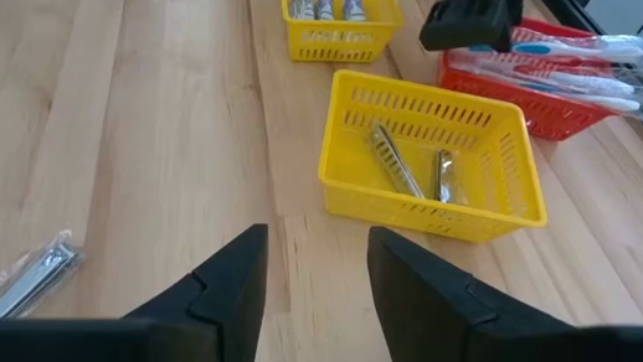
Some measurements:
Say the depth of the point at (60, 241).
[A] 0.48 meters
[B] 0.88 meters
[C] 0.27 meters
Answer:
C
Is it the point at (138, 252) or the point at (166, 58) that's closer to the camera?
[A] the point at (138, 252)
[B] the point at (166, 58)
Answer:
A
farther from camera: the point at (319, 15) or the point at (153, 169)?
[A] the point at (319, 15)
[B] the point at (153, 169)
Answer:
A
What distance is the point at (31, 45) from the camera at?
[A] 0.10 meters
[B] 0.36 meters
[C] 0.19 meters
Answer:
B
Guess how far the point at (422, 115) is from the lens.
[A] 0.63 meters
[B] 1.14 meters
[C] 0.35 meters
[D] 0.19 meters
Answer:
C
